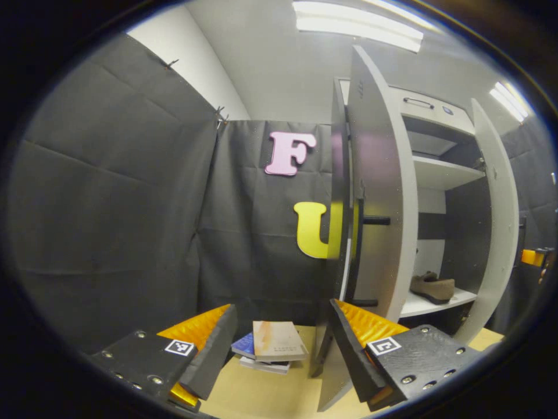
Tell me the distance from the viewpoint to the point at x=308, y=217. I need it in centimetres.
105.6 cm

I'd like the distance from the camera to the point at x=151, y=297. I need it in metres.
0.601 m

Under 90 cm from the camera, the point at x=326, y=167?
nope

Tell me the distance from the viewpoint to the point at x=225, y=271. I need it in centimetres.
96.1 cm

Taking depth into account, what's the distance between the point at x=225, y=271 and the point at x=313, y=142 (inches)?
43.8 in

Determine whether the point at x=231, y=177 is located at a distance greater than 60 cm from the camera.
yep

